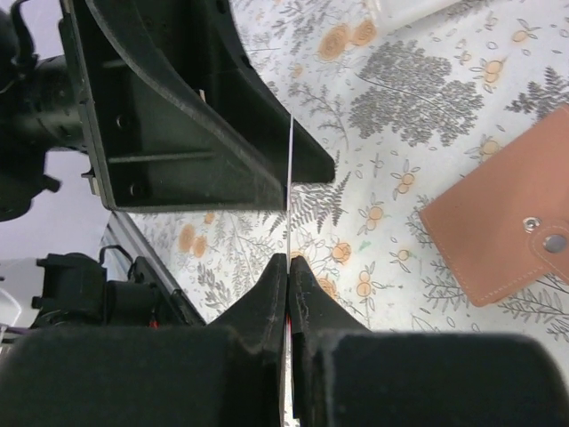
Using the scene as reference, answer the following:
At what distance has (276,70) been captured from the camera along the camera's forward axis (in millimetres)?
462

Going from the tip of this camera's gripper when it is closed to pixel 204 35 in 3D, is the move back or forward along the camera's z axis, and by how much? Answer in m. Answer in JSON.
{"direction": "forward", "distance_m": 0.048}

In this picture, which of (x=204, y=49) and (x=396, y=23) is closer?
(x=204, y=49)

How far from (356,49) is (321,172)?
23.4 cm

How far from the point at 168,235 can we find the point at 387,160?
0.36 m

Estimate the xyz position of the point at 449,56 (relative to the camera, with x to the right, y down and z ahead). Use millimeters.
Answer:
(127, -121, 293)

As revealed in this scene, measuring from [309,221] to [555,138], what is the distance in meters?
0.20

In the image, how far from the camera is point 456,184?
0.818 ft

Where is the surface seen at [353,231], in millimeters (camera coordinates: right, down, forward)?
(57, 15, 319)

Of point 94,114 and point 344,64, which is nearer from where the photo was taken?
point 94,114

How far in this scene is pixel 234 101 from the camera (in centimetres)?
20.0

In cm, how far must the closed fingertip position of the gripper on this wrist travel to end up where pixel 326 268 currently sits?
18.6

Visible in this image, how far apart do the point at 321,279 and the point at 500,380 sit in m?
0.30

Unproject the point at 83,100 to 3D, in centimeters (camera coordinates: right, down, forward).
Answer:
(-8.5, -4.8, 16.4)

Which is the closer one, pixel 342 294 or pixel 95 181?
pixel 95 181

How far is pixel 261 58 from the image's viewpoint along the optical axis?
1.612 ft

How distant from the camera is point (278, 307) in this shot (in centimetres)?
9.2

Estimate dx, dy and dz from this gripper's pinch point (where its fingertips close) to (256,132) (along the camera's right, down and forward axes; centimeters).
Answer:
(-1.6, -6.2, 4.9)

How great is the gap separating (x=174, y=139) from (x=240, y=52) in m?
0.07

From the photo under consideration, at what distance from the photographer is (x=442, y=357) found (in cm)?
3.1

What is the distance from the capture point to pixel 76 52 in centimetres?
16.1

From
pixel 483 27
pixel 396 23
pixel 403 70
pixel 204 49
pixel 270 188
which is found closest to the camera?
pixel 270 188

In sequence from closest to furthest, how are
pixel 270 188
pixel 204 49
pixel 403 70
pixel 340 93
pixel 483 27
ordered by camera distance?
1. pixel 270 188
2. pixel 204 49
3. pixel 483 27
4. pixel 403 70
5. pixel 340 93

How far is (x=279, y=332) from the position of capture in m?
0.08

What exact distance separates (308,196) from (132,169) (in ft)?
0.70

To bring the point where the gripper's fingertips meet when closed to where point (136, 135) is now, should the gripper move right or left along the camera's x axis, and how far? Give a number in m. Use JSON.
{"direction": "left", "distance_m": 0.068}

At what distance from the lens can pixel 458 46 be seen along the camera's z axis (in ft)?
0.95
